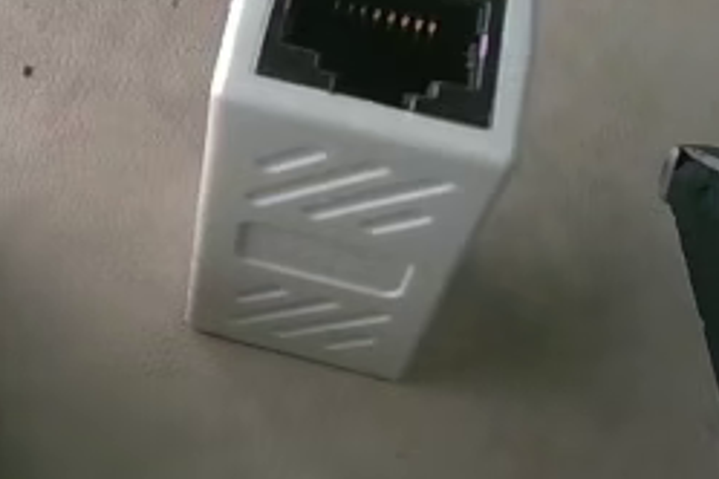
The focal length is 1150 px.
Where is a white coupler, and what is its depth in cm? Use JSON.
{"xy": [365, 148], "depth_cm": 7.7}
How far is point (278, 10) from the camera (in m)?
0.081
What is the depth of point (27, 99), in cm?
11.2
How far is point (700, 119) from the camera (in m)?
0.114
